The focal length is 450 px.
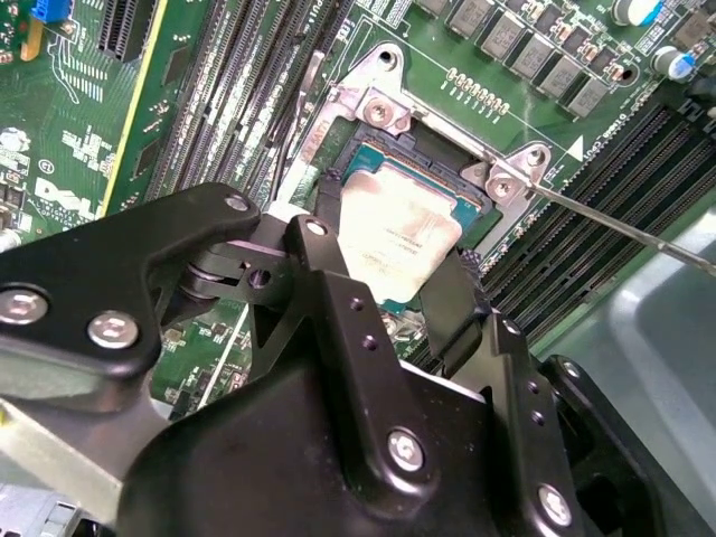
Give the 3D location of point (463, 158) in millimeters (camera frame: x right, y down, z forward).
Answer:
(34, -34, 141)

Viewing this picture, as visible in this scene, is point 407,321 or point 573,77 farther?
point 407,321

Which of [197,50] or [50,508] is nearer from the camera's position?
[197,50]

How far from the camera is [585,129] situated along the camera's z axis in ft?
0.445

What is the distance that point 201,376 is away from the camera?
20.8cm

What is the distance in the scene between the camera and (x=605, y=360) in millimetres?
162

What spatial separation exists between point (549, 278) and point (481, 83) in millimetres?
77

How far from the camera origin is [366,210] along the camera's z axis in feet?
0.464

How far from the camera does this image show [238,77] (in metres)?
0.130

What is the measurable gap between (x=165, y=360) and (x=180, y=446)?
0.537 feet

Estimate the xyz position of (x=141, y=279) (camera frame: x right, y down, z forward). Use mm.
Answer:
(-35, 2, 73)

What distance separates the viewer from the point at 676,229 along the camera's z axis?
0.154 m

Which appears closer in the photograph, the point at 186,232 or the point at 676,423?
the point at 186,232

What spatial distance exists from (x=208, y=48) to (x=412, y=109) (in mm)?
61

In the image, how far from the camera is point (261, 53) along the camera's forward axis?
0.413 ft

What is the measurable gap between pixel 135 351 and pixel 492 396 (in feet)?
0.228

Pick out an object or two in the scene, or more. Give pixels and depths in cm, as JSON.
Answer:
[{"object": "thin locking lever", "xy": [625, 229], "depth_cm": 11.1}, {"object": "cpu", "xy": [397, 235], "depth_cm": 14.5}]

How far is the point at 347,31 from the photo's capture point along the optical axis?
12.3cm
